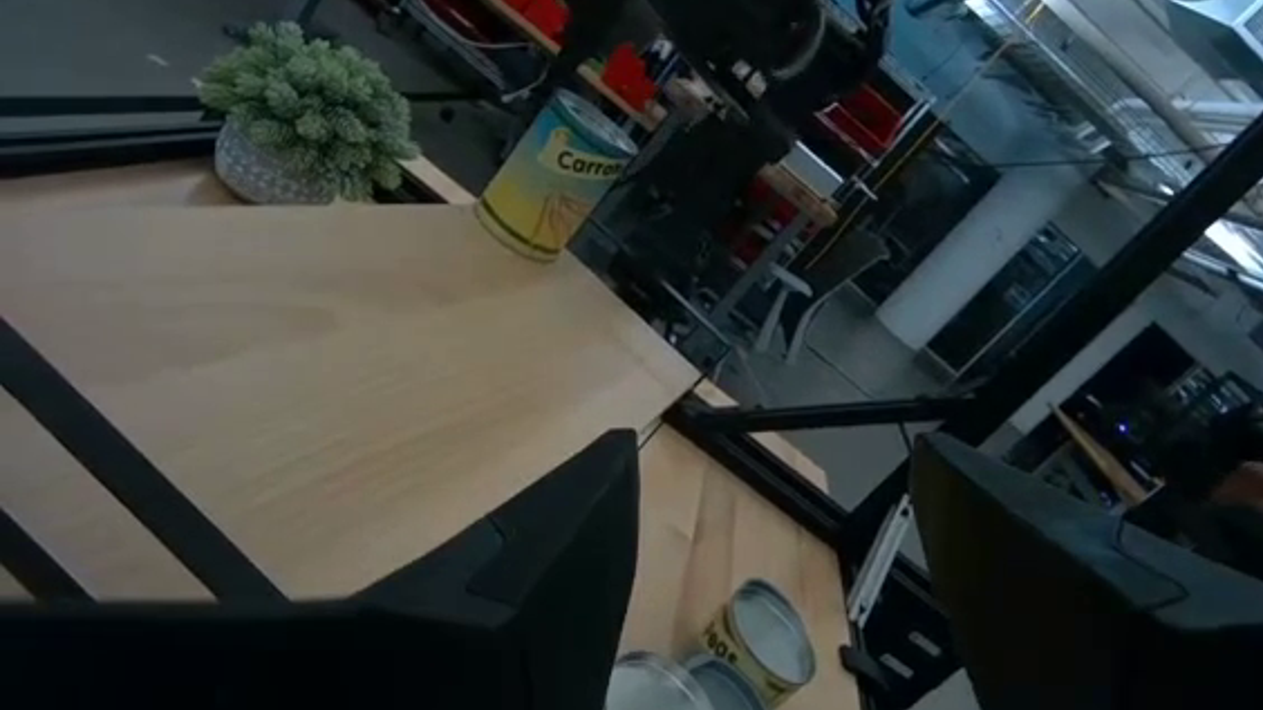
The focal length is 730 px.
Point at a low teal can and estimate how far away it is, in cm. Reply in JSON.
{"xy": [565, 166], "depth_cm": 46.3}
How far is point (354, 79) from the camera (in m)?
0.57
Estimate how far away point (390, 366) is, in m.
0.31
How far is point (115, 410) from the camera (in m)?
0.21
